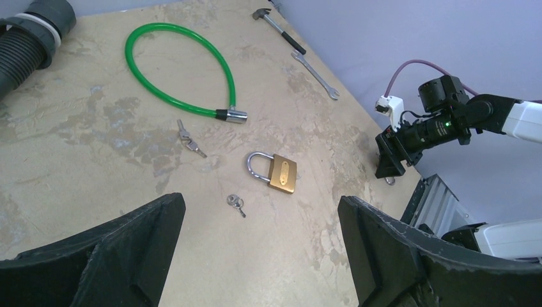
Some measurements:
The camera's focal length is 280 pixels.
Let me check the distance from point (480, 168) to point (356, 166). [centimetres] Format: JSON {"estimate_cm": 34.8}
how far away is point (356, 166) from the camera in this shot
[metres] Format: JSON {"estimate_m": 0.648}
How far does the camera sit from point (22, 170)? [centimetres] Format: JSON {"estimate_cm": 34.2}
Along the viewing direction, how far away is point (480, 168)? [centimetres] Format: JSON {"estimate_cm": 70.7}
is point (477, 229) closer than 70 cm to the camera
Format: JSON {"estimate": true}
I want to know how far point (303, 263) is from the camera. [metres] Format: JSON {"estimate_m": 0.473}
